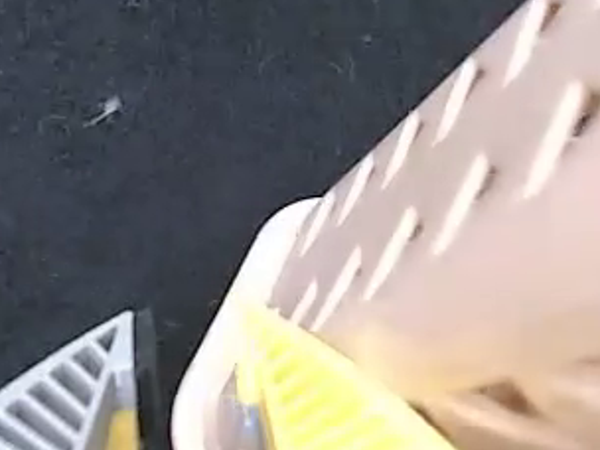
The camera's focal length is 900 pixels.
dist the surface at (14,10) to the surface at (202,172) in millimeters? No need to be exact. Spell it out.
Fifty-four millimetres
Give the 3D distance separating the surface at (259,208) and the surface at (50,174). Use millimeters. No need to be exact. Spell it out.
Forty-six millimetres
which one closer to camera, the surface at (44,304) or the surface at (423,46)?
The surface at (44,304)
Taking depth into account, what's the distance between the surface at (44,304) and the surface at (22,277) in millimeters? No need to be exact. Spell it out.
Seven millimetres
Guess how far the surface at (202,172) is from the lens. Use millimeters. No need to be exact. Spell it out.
One hundred ninety-four millimetres
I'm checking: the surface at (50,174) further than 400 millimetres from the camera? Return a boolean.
False
